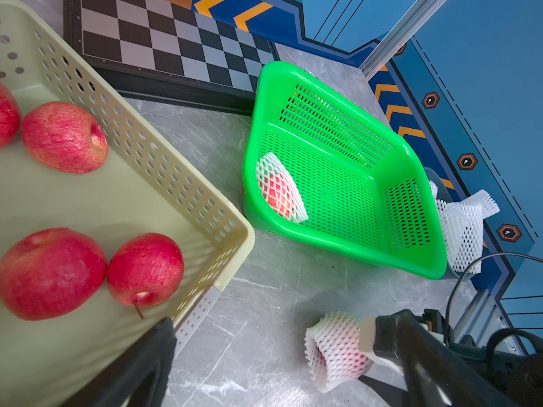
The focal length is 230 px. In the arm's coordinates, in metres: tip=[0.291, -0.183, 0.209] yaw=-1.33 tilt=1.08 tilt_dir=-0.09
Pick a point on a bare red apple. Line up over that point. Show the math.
Bare red apple: pixel (146, 265)
Going straight down, the gripper lands at: (190, 333)
Error right in the image ≈ -0.057 m
Error up in the image ≈ 0.046 m
Image right, in the arm's axes = (cos(yaw), sin(yaw)) = (cos(-1.33), sin(-1.33)) = (0.238, -0.971)
Image up, in the arm's axes = (-sin(yaw), cos(yaw)) = (0.971, 0.238)
Move = error right × image right + error up × image up = -0.057 × (0.238, -0.971) + 0.046 × (0.971, 0.238) = (0.031, 0.066) m
Target = tip + move = (0.291, -0.183) + (0.031, 0.066) = (0.322, -0.117) m
Length of the move = √(0.031² + 0.066²) = 0.073 m
Lined up before moving (within 0.02 m)? 0.073 ≥ 0.02, so no
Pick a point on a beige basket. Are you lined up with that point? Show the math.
Beige basket: pixel (33, 362)
Going straight down, the gripper lands at: (190, 333)
Error right in the image ≈ -0.114 m
Error up in the image ≈ -0.019 m
Image right, in the arm's axes = (cos(yaw), sin(yaw)) = (cos(-1.33), sin(-1.33)) = (0.238, -0.971)
Image up, in the arm's axes = (-sin(yaw), cos(yaw)) = (0.971, 0.238)
Move = error right × image right + error up × image up = -0.114 × (0.238, -0.971) + (-0.019) × (0.971, 0.238) = (-0.046, 0.106) m
Target = tip + move = (0.291, -0.183) + (-0.046, 0.106) = (0.245, -0.077) m
Length of the move = √((-0.046)² + 0.106²) = 0.116 m
Lined up (within 0.02 m)? 0.116 ≥ 0.02, so no
